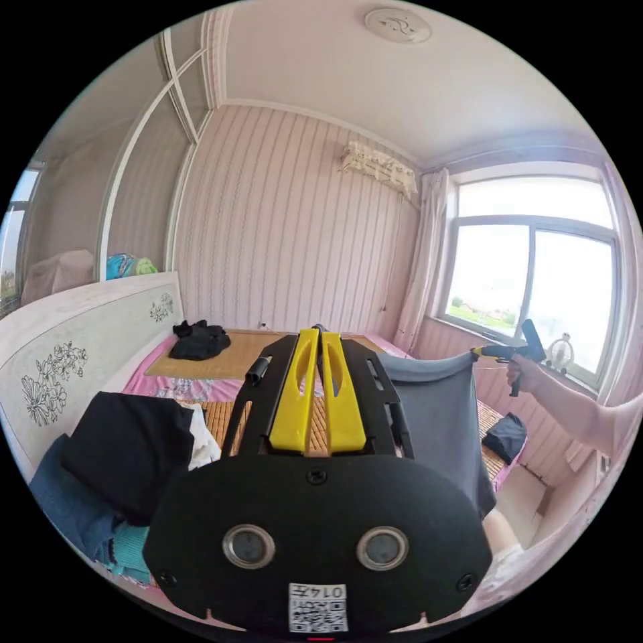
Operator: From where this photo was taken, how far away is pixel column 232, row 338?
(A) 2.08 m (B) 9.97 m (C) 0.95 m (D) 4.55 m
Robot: (A)
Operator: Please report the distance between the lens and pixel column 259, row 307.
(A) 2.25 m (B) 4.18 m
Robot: (A)
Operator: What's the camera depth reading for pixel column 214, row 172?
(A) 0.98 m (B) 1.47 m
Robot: (B)
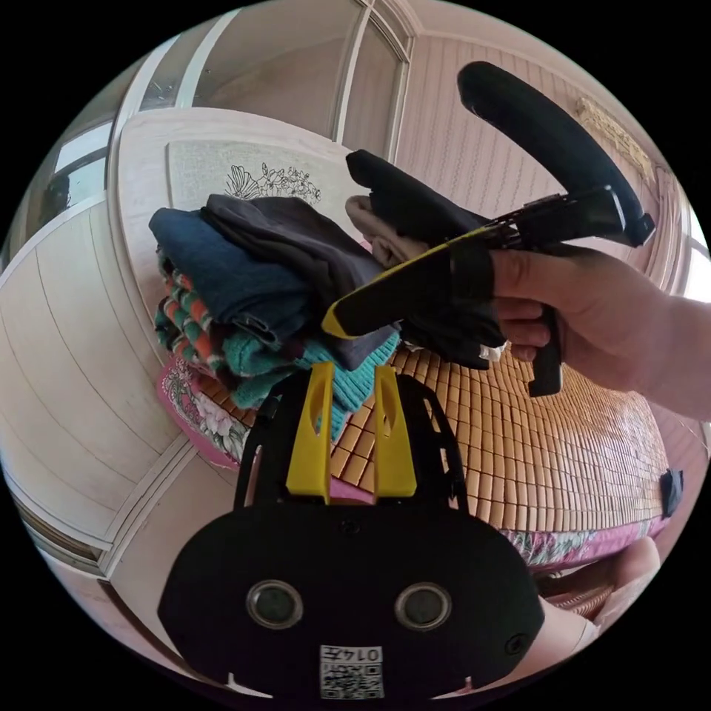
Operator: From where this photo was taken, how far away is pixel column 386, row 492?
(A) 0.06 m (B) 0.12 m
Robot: (A)
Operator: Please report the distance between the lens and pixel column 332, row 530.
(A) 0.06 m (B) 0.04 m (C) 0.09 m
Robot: (B)
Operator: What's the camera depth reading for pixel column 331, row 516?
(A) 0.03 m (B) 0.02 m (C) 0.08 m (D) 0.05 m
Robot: (D)
